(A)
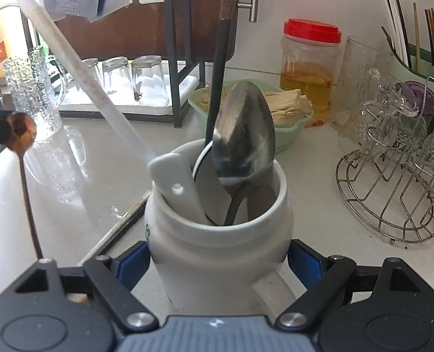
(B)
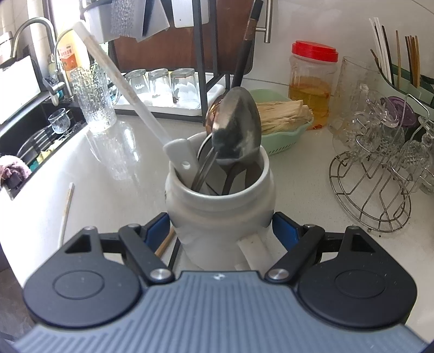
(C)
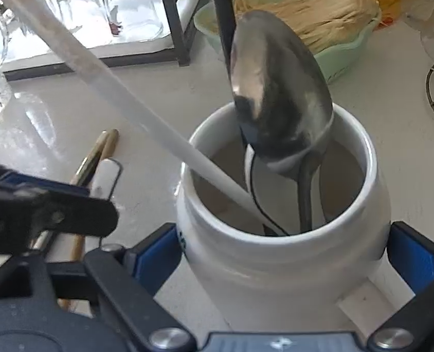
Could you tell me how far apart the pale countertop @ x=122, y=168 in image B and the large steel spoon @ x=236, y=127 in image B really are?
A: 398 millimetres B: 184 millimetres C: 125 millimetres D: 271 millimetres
D
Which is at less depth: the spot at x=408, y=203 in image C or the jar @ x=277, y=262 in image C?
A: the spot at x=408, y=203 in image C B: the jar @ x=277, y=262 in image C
B
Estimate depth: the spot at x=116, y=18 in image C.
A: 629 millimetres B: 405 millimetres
B
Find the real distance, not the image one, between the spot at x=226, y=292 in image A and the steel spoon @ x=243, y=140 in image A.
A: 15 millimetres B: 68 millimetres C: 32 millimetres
B
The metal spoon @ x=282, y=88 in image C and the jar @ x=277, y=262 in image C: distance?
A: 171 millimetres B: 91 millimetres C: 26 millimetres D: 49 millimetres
D
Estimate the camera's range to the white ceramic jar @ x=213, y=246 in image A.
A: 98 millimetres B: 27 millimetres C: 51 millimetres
A
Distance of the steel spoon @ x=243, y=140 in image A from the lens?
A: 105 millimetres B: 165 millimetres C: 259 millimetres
A
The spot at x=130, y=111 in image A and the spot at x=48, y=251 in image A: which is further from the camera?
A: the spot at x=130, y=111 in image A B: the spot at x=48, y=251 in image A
A
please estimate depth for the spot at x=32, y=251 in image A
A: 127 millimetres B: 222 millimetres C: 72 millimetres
B
